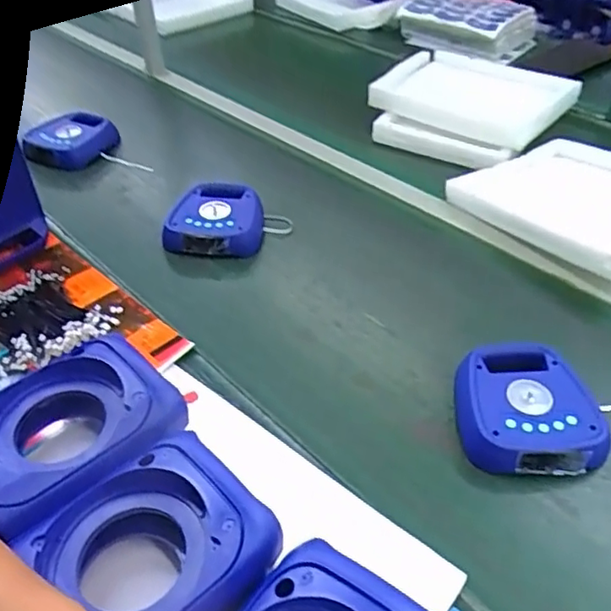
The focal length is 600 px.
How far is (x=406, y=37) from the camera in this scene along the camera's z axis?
1.316 meters

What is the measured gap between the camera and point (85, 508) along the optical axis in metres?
0.543

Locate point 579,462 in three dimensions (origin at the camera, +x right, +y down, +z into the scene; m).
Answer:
(0.296, 0.170, 0.652)

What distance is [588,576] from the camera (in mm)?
599

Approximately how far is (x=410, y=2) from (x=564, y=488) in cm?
98.2

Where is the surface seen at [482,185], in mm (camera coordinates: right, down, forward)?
(306, -208, 1046)

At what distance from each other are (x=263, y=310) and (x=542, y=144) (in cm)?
56.7

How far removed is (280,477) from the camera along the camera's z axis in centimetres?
67.2

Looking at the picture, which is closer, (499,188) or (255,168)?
(499,188)

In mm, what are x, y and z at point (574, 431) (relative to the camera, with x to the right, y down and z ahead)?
(297, 139, 666)

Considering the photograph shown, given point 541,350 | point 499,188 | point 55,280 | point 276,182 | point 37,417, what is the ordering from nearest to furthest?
point 37,417, point 541,350, point 55,280, point 499,188, point 276,182

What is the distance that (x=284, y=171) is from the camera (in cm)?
113.4

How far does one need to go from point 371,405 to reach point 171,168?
688 mm

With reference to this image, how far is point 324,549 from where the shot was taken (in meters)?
0.511

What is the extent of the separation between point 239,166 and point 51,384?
646 millimetres

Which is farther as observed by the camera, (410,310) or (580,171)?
(580,171)

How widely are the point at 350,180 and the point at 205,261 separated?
0.319m

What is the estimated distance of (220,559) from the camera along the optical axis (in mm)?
531

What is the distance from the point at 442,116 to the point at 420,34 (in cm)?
30.9

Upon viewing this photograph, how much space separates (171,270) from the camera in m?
0.915

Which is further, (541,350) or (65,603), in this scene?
(541,350)

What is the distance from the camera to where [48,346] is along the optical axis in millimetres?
767

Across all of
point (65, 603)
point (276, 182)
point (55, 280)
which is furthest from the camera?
point (276, 182)
